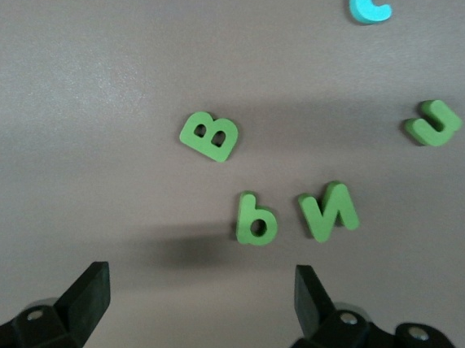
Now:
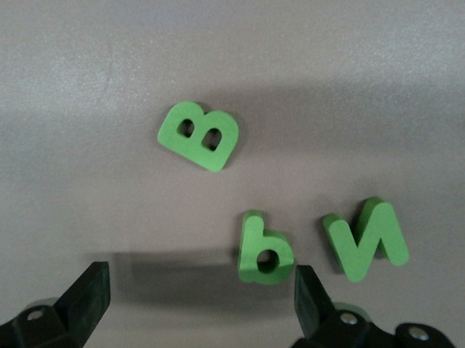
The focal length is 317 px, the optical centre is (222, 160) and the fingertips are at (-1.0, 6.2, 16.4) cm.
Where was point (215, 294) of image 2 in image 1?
[219, 254]
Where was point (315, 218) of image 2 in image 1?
[292, 196]
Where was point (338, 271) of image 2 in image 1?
[309, 236]
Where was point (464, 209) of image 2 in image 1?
[397, 189]
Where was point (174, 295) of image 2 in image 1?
[188, 256]
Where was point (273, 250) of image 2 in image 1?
[262, 220]
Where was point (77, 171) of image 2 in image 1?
[116, 162]
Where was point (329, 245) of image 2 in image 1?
[302, 215]
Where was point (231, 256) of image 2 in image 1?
[231, 224]
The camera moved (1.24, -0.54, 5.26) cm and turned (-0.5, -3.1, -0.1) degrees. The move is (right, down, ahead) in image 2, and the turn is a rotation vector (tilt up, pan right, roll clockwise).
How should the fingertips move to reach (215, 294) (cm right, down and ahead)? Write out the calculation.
Match in image 1: (219, 254)
Lens distortion: small
With the camera's turn undone = (219, 254) rotated by (0.5, 3.1, 0.1) degrees = (236, 251)
Parallax in y = 251 - 294 = -43 px
Pixels from centre = 251 - 160 = 91 px
Depth = (focal length * move down - pixels from centre * move ahead) / parallax = (317 * (-0.54) - 91 * 5.26) / (-43) = (-171.18 - 478.66) / (-43) = -649.84 / (-43) = 15.1 cm
Right of the camera = (x - centre x) * depth / focal length = (215 - 222) * 15.1 / 317 = -0.3 cm
Down from the camera = (y - centre y) * depth / focal length = (294 - 160) * 15.1 / 317 = 6.4 cm
Offset = (right, down, depth) - fingertips = (-0.3, 6.4, 15.1) - (-1.0, 6.2, 16.4) = (0.7, 0.2, -1.3) cm
Is that point where the fingertips would close? yes
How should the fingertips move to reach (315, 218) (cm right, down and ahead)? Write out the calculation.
Match in image 1: (292, 196)
Lens distortion: small
With the camera's turn undone = (292, 196) rotated by (0.5, 3.1, 0.1) degrees = (310, 194)
Parallax in y = 194 - 218 = -24 px
Pixels from centre = 194 - 160 = 34 px
Depth = (focal length * move down - pixels from centre * move ahead) / parallax = (317 * (-0.54) - 34 * 5.26) / (-24) = (-171.18 - 178.84) / (-24) = -350.02 / (-24) = 14.6 cm
Right of the camera = (x - centre x) * depth / focal length = (315 - 222) * 14.6 / 317 = 4.3 cm
Down from the camera = (y - centre y) * depth / focal length = (218 - 160) * 14.6 / 317 = 2.7 cm
Offset = (right, down, depth) - fingertips = (4.3, 2.7, 14.6) - (-1.0, 6.2, 16.4) = (5.3, -3.5, -1.8) cm
Is that point where the fingertips would close? no
